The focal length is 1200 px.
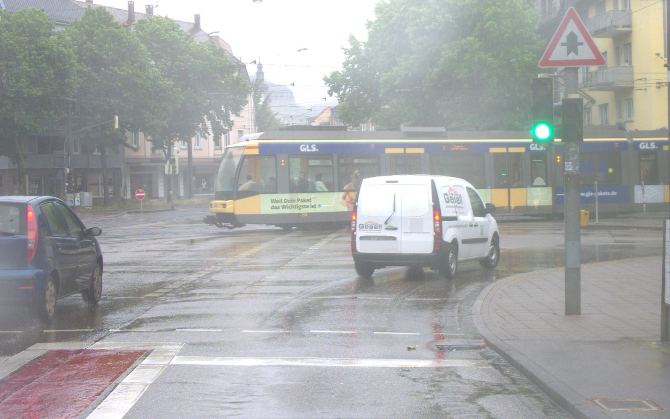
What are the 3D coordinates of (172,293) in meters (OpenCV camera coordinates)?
(-2.34, 1.29, 17.49)

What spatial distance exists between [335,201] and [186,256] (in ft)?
46.3

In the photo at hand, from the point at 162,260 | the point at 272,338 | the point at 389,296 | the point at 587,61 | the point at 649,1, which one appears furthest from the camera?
the point at 162,260

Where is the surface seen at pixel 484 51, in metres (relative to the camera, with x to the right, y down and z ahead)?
(7.79, -7.81, 61.36)

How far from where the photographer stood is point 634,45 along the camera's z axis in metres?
11.7

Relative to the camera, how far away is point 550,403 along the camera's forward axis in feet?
29.4

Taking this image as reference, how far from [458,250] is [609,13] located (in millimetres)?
9150

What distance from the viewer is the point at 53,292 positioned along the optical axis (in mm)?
13245

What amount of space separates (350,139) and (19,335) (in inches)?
1098

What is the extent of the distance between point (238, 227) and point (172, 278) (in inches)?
758

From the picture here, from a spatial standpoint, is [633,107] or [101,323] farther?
[101,323]

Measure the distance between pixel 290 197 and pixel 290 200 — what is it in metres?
0.11

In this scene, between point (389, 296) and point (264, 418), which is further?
point (389, 296)

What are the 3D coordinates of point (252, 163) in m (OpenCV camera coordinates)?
(-2.75, -1.42, 41.00)

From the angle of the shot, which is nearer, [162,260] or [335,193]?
[162,260]

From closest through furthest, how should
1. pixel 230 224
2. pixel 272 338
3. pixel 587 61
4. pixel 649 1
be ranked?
1. pixel 649 1
2. pixel 272 338
3. pixel 587 61
4. pixel 230 224

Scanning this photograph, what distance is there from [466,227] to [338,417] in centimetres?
1272

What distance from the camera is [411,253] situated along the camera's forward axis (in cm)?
2002

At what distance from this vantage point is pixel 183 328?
43.6ft

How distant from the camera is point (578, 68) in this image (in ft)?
48.3

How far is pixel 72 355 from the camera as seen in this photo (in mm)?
11051

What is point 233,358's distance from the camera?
1080 cm

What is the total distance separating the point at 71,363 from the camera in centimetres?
1077
